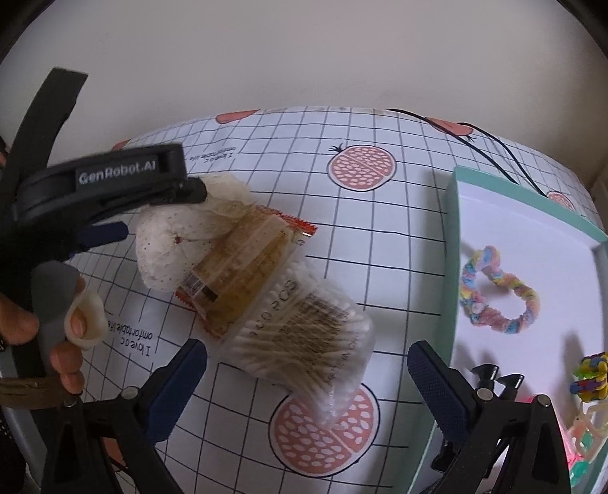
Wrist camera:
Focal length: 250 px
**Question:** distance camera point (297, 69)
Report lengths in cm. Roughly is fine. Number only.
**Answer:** 28

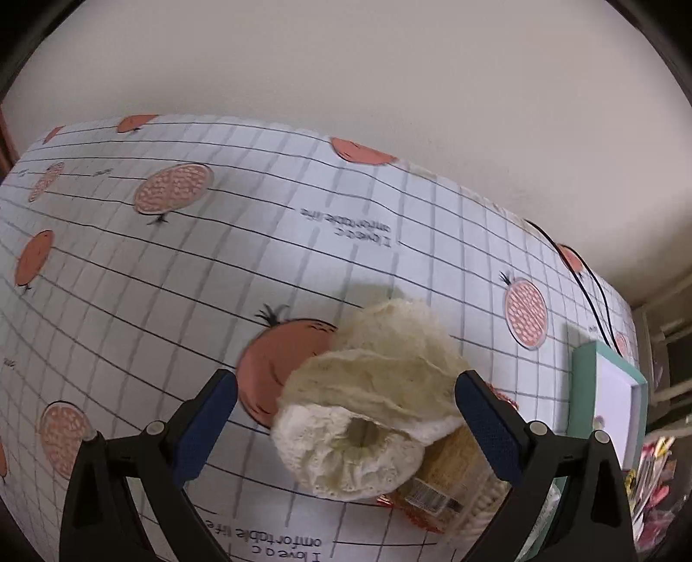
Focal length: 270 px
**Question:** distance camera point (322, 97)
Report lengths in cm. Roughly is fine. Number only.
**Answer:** 22

